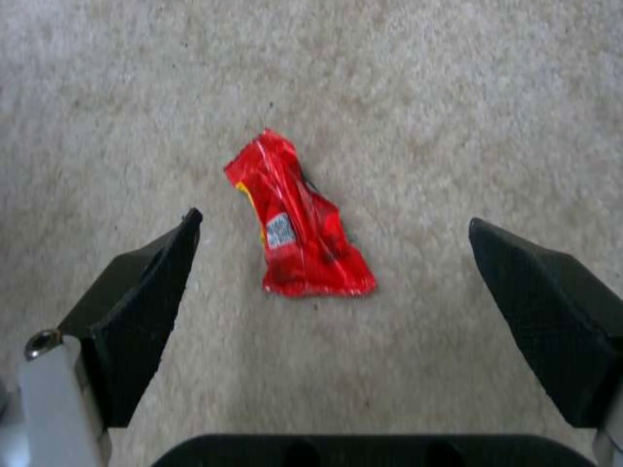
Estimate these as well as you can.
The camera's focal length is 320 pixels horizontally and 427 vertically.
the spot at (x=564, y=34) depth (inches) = 7
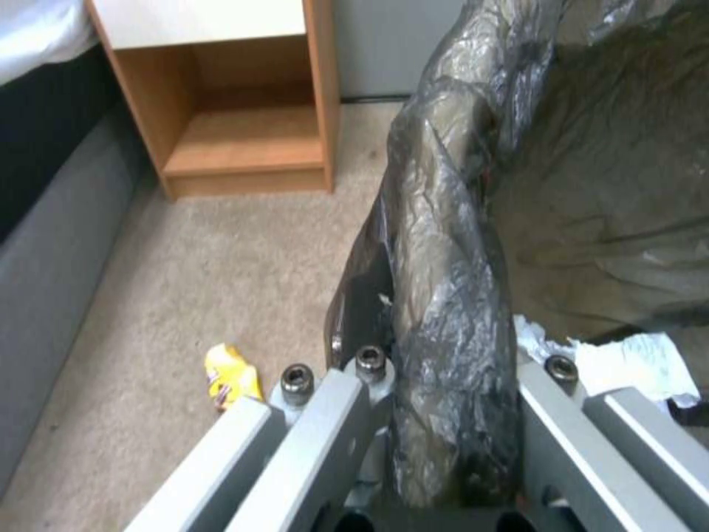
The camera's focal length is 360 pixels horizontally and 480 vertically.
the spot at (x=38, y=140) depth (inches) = 23
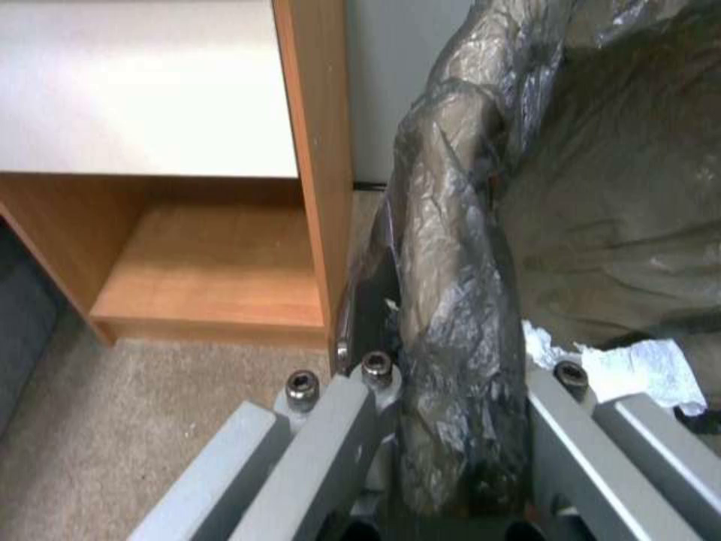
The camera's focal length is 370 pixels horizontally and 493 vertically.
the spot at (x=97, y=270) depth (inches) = 22
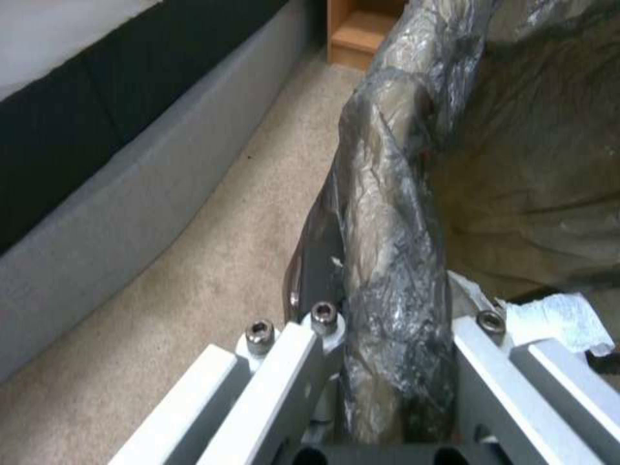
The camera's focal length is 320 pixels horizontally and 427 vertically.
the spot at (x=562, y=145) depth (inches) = 8
